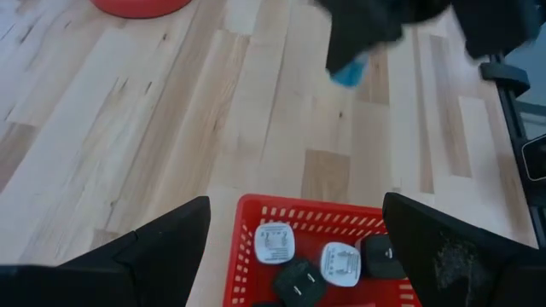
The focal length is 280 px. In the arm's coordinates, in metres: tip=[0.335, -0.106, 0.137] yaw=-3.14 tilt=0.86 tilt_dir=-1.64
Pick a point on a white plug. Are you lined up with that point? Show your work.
White plug: at (274, 235)
Going straight down, the gripper lands at: (276, 253)
Error right in the picture ≈ -0.001 m
Error up in the picture ≈ 0.012 m
Picture right, in the arm's axes = (cos(yaw), sin(yaw)) = (cos(-3.14), sin(-3.14)) = (-1.000, -0.002)
Picture up, in the arm's axes = (-sin(yaw), cos(yaw)) = (0.002, -1.000)
Move = error right × picture right + error up × picture up = -0.001 × (-1.000, -0.002) + 0.012 × (0.002, -1.000) = (0.001, -0.012) m
New position = tip + move = (0.335, -0.106) + (0.001, -0.012) = (0.336, -0.118) m
Distance to move = √(0.001² + (-0.012)²) = 0.012 m
Lined up (within 0.02 m)? 0.012 < 0.02, so yes
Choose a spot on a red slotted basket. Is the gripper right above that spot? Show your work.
Red slotted basket: at (325, 222)
Going straight down, the gripper lands at: (276, 253)
Error right in the picture ≈ 0.040 m
Error up in the picture ≈ 0.024 m
Picture right, in the arm's axes = (cos(yaw), sin(yaw)) = (cos(-3.14), sin(-3.14)) = (-1.000, -0.002)
Picture up, in the arm's axes = (-sin(yaw), cos(yaw)) = (0.002, -1.000)
Move = error right × picture right + error up × picture up = 0.040 × (-1.000, -0.002) + 0.024 × (0.002, -1.000) = (-0.040, -0.024) m
New position = tip + move = (0.335, -0.106) + (-0.040, -0.024) = (0.295, -0.130) m
Distance to move = √((-0.040)² + (-0.024)²) = 0.047 m
Lined up (within 0.02 m)? 0.047 ≥ 0.02, so no
